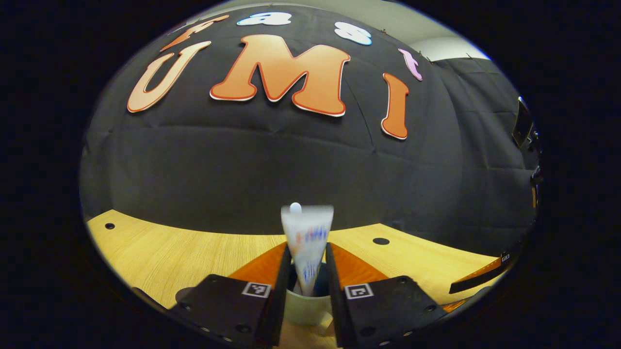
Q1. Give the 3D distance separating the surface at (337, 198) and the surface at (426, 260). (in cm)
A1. ~38.0 cm.

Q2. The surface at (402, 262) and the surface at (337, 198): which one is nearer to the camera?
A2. The surface at (402, 262).

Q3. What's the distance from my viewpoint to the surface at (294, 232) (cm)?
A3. ~12.3 cm.

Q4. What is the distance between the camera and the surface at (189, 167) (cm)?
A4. ~31.3 cm.

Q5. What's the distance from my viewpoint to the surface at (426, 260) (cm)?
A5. ~28.4 cm.

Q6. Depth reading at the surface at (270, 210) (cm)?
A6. ~42.6 cm.

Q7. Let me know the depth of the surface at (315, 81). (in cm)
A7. ~39.8 cm.

